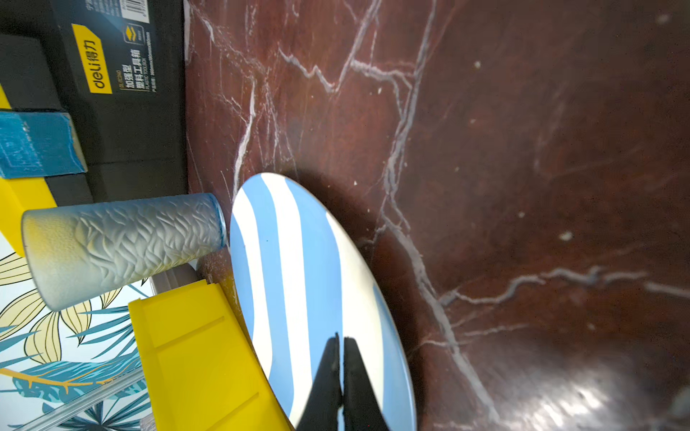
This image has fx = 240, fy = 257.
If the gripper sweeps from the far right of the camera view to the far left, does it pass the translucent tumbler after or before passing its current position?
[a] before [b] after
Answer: b
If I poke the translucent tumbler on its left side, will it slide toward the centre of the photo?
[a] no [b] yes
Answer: b
